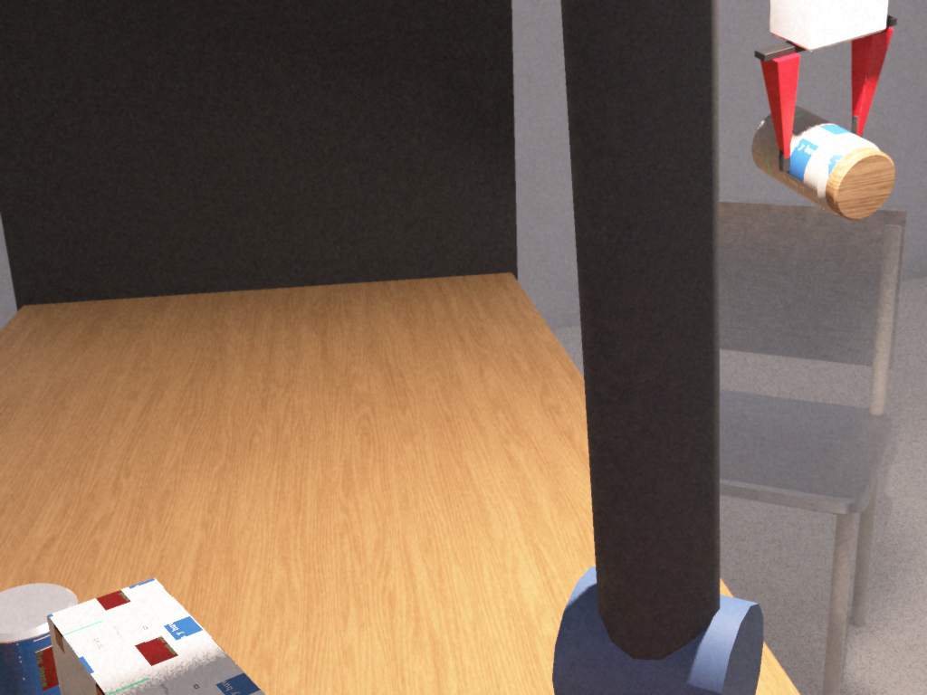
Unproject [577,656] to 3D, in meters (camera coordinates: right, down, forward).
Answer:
(0.071, 0.194, 0.683)

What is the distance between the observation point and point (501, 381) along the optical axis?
4.898 feet

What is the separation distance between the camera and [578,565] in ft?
3.337

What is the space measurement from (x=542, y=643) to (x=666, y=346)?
412 mm

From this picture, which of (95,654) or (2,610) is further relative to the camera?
(2,610)

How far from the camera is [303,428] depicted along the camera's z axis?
4.457ft

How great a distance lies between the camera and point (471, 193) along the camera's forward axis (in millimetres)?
1993

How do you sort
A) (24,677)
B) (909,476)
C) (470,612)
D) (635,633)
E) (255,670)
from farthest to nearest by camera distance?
(909,476)
(470,612)
(255,670)
(24,677)
(635,633)

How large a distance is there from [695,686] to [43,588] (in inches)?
18.57

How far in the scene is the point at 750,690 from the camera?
2.312 feet

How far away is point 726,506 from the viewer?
2701 millimetres

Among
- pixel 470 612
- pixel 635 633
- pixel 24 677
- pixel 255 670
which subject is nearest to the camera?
pixel 635 633

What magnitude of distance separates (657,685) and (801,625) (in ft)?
5.507

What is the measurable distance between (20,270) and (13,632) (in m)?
1.325

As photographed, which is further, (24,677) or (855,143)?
(855,143)

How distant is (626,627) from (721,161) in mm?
3707

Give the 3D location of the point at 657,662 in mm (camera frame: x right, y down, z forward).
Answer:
(118, 191, 659)

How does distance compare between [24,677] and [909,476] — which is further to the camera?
[909,476]

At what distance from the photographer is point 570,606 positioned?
69.6cm

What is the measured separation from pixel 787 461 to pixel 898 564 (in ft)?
2.435

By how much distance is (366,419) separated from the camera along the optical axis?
1380 mm

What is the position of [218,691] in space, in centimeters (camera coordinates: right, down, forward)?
(-11.6, 16.3, 51.5)

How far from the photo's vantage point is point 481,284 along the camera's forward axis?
6.485 feet
